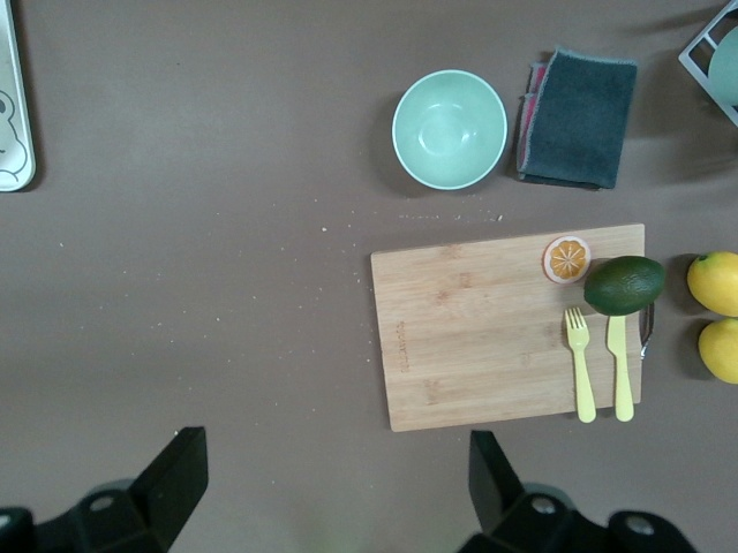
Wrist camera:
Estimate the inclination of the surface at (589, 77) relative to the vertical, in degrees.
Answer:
86
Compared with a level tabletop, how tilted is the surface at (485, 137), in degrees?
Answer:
55
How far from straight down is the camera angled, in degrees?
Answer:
12
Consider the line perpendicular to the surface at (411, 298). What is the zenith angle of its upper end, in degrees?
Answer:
1
